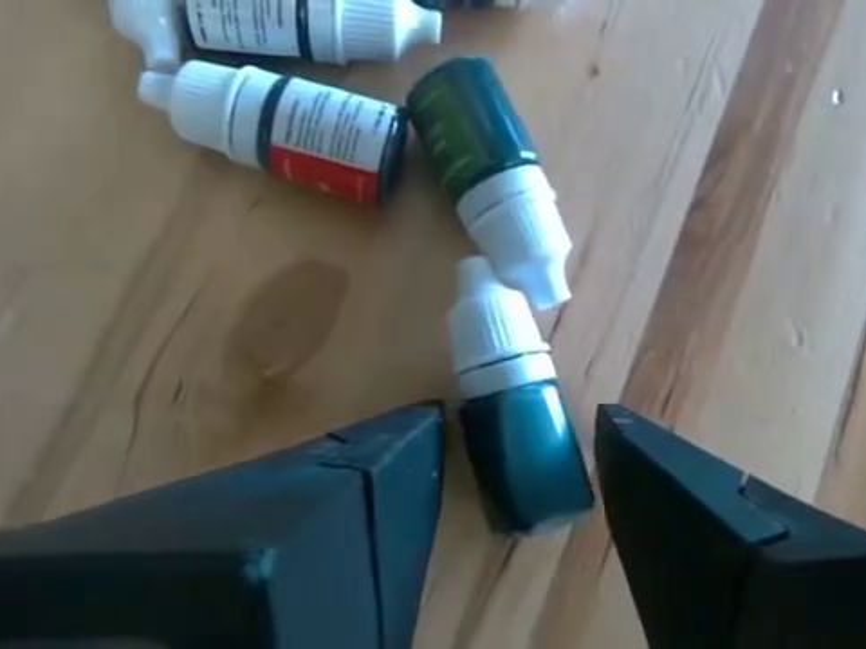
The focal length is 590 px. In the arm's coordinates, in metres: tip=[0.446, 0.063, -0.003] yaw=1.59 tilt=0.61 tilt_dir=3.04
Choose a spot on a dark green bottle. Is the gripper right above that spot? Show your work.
Dark green bottle: at (518, 424)
Going straight down, the gripper lands at: (528, 425)
Offset right in the image ≈ -0.004 m
Offset up in the image ≈ -0.001 m
Image right, in the arm's axes = (cos(yaw), sin(yaw)) = (cos(1.59), sin(1.59)) = (-0.019, 1.000)
Image up, in the arm's axes = (-sin(yaw), cos(yaw)) = (-1.000, -0.019)
Move = offset right × image right + offset up × image up = -0.004 × (-0.019, 1.000) + (-0.001) × (-1.000, -0.019) = (0.001, -0.004) m
Goal = tip + move = (0.446, 0.063) + (0.001, -0.004) = (0.447, 0.059) m
Distance to move = √(0.001² + (-0.004)²) = 0.004 m
Lined up (within 0.02 m)? 0.004 < 0.02, so yes
